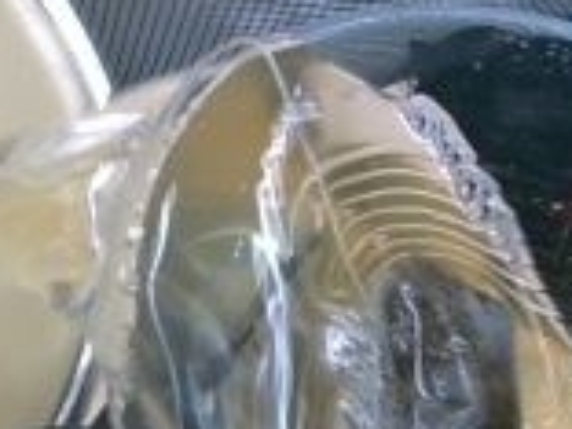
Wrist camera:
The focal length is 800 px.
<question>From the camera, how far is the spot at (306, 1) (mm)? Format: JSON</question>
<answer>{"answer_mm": 237}</answer>
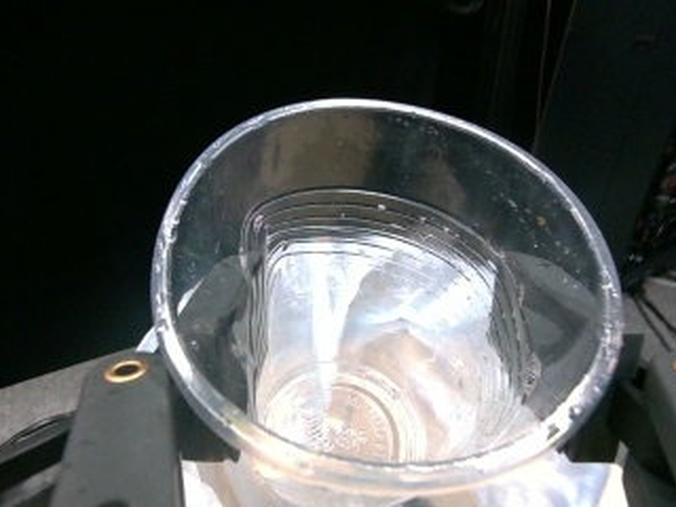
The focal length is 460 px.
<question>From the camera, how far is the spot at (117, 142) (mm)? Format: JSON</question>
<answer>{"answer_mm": 1076}</answer>
